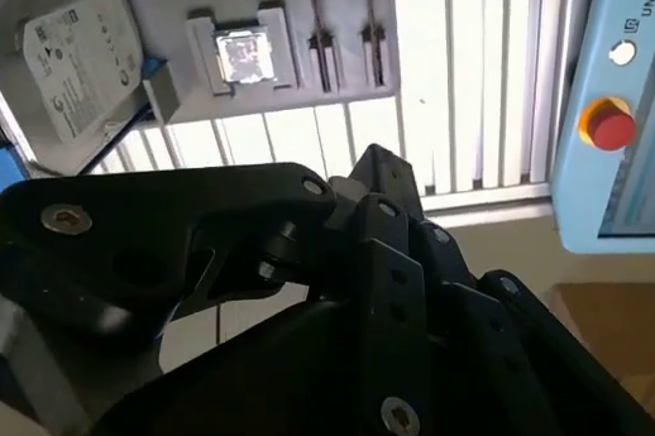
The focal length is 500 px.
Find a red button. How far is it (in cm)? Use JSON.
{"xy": [612, 128], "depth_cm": 33.5}
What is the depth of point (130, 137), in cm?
38.0
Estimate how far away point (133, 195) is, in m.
0.083
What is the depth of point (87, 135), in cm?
26.1
